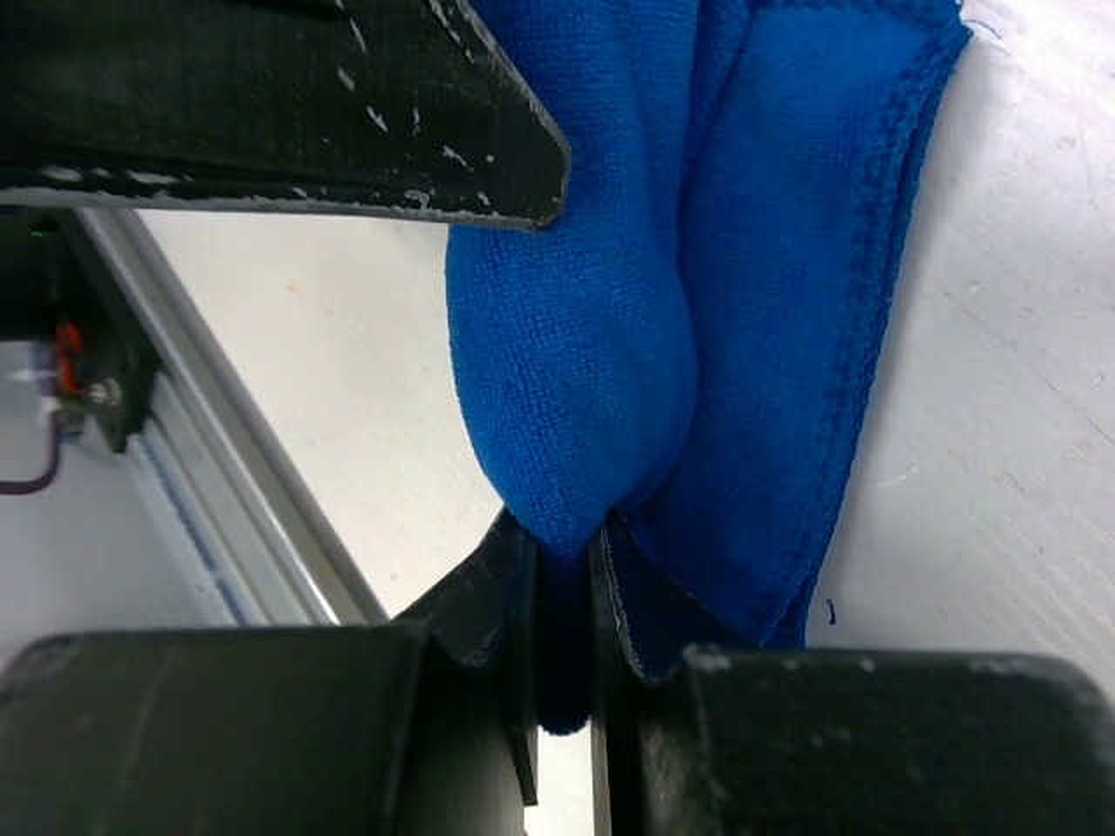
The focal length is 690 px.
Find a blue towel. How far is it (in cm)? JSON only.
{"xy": [668, 352], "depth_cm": 12.2}
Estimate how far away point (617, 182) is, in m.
0.11
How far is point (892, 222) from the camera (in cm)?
11.2
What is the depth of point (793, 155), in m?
0.12
